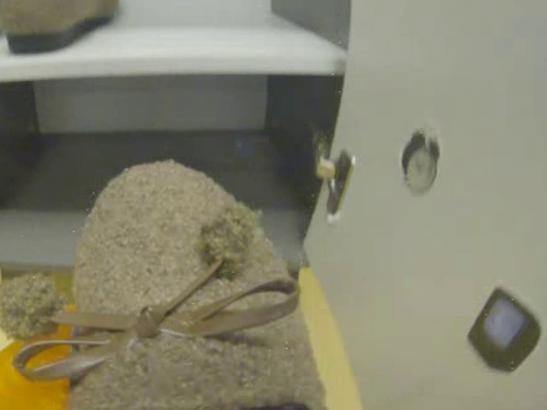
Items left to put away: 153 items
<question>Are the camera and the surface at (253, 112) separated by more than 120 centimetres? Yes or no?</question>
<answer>no</answer>
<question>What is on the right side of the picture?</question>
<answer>an open cabinet door</answer>
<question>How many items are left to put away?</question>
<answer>There are 153 items left to put away.</answer>
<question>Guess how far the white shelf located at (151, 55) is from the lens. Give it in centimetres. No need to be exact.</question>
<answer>around 27 centimetres</answer>
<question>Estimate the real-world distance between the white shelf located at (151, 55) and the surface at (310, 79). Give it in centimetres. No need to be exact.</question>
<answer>around 18 centimetres</answer>
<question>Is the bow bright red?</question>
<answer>No, it's greyish-brown.</answer>
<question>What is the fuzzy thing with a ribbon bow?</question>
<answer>It looks like a soft greyish-brown slipper.</answer>
